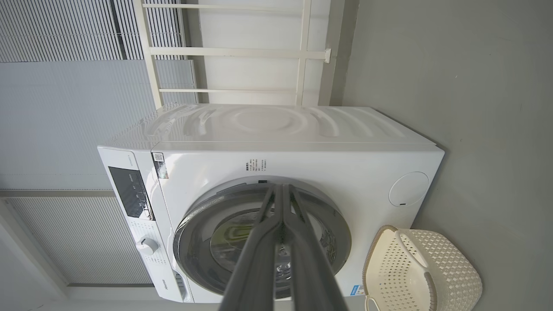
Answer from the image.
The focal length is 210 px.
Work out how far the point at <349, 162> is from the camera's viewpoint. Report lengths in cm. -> 47.3
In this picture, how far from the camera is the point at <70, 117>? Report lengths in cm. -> 120.3
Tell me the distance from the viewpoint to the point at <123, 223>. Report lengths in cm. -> 156.3
